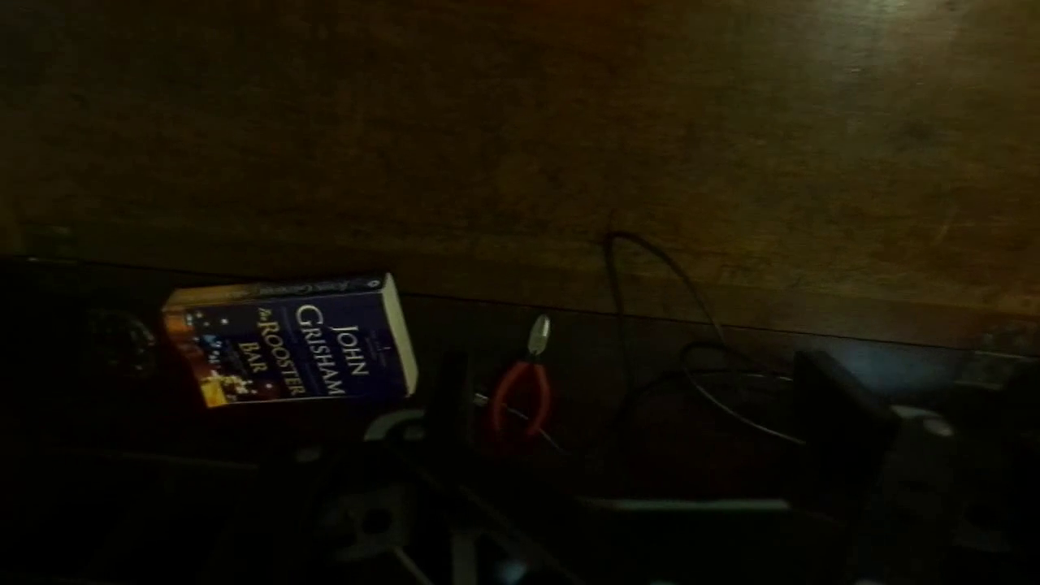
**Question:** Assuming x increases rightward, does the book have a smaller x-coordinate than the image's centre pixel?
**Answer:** Yes

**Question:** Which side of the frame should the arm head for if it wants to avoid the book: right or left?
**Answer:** Right

